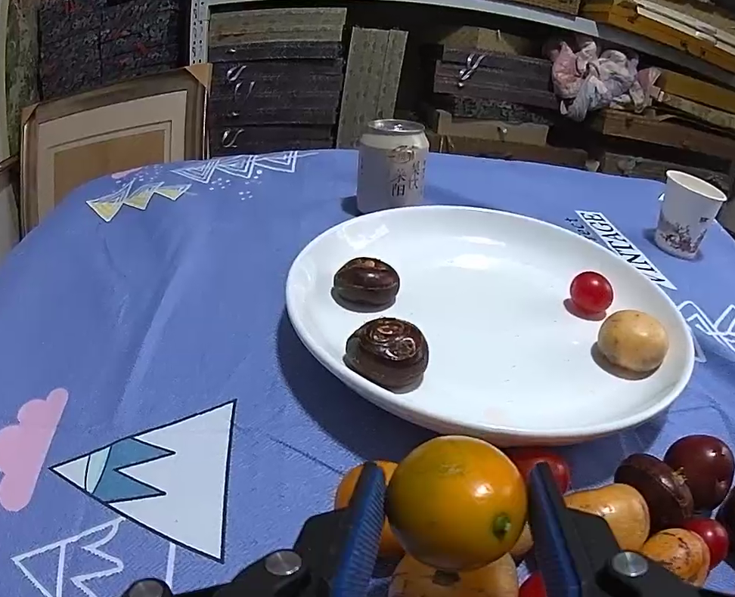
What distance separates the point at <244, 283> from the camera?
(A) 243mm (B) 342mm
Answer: (B) 342mm
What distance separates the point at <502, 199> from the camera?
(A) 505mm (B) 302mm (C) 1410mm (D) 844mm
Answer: (A) 505mm
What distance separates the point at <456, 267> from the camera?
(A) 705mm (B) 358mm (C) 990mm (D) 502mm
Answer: (B) 358mm
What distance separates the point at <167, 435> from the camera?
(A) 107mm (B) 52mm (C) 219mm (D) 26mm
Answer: (C) 219mm
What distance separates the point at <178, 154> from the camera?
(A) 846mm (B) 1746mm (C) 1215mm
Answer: (C) 1215mm
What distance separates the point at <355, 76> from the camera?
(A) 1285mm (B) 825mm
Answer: (A) 1285mm
